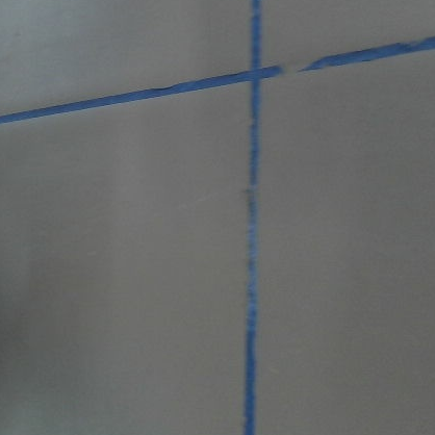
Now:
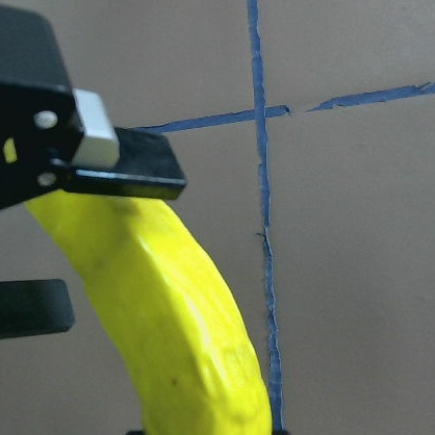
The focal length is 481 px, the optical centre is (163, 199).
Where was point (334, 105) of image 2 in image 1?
[323, 66]
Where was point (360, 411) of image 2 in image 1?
[318, 346]
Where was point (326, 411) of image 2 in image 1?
[290, 344]
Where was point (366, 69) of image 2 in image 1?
[358, 27]
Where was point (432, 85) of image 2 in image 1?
[420, 45]
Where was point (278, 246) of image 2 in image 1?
[262, 202]
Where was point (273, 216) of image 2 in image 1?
[259, 175]
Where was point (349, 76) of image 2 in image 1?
[340, 35]
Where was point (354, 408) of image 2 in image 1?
[313, 343]
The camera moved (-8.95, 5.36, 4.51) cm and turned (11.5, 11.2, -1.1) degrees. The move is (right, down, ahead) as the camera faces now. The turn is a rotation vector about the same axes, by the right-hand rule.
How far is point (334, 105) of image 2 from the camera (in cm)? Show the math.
Same point in image 1: (323, 66)
Lens distortion: small
With the camera's turn undone = (323, 66) rotated by (-11.5, -11.2, 1.1) degrees = (221, 171)
Parallax in x = 221 − 334 = -113 px
Pixels from centre = 221 − 163 = 58 px
Depth = (focal length × move right − pixels from centre × move ahead) ÷ parallax = (481 × (-8.95) − 58 × 4.51) ÷ (-113) = (-4304.95 − 261.58) ÷ (-113) = -4566.53 ÷ (-113) = 40.4 cm
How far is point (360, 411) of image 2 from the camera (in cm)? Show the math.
Same point in image 1: (318, 346)
Lens distortion: small
With the camera's turn undone = (318, 346) rotated by (-11.5, -11.2, 1.1) degrees = (224, 453)
Parallax in x = 224 − 360 = -136 px
Pixels from centre = 224 − 163 = 61 px
Depth = (focal length × move right − pixels from centre × move ahead) ÷ parallax = (481 × (-8.95) − 61 × 4.51) ÷ (-136) = (-4304.95 − 275.11) ÷ (-136) = -4580.06 ÷ (-136) = 33.7 cm
